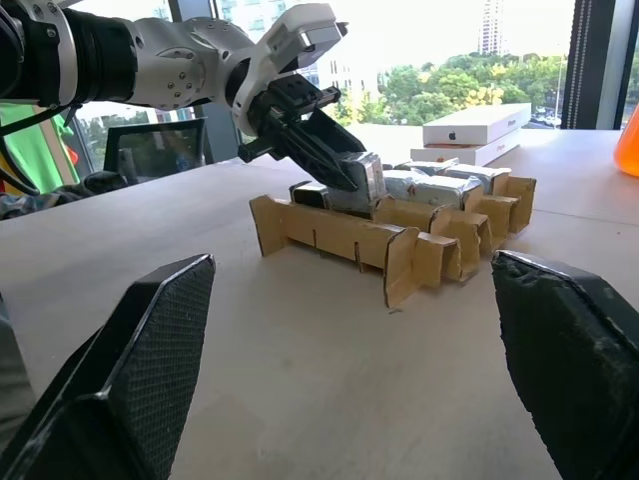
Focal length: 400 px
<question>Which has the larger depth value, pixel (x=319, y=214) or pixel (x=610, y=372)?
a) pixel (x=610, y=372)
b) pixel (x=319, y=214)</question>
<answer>b</answer>
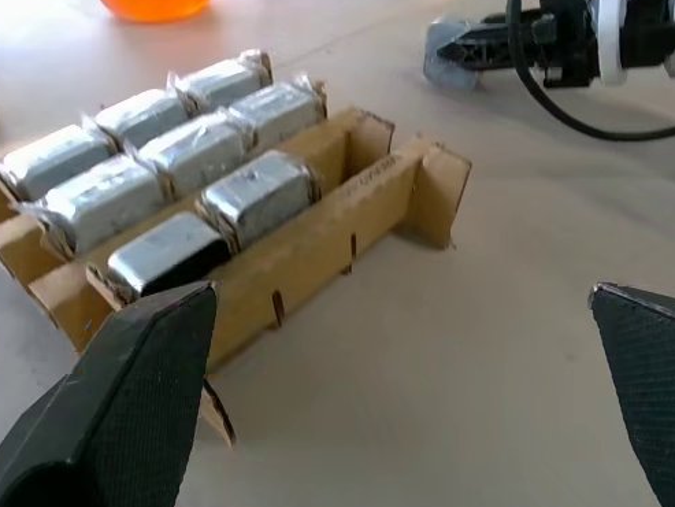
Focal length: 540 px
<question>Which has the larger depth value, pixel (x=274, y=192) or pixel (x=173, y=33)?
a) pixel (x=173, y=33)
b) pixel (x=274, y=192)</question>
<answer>a</answer>
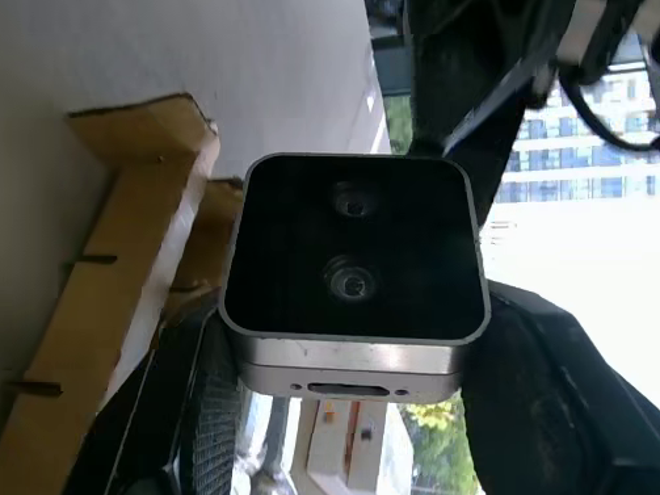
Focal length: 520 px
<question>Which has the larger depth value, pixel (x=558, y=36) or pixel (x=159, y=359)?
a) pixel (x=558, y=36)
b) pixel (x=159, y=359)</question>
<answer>a</answer>
